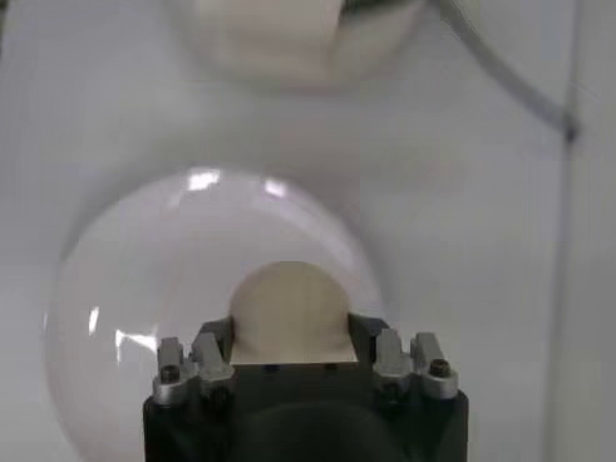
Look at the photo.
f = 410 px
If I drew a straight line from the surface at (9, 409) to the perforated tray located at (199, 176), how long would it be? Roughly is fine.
No perforated tray visible.
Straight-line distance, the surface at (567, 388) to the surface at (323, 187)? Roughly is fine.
Around 32 centimeters.
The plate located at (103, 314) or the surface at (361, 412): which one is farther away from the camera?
The plate located at (103, 314).
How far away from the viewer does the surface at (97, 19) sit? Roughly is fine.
Around 41 centimeters.
